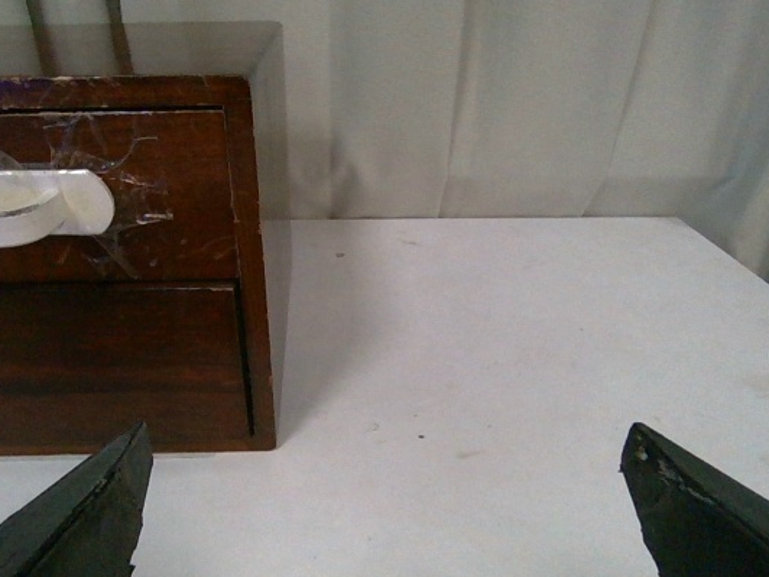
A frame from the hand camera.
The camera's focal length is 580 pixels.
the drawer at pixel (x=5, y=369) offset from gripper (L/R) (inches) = 7.1 to the left
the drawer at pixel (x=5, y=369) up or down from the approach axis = down
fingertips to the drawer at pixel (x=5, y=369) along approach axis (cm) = 17.0
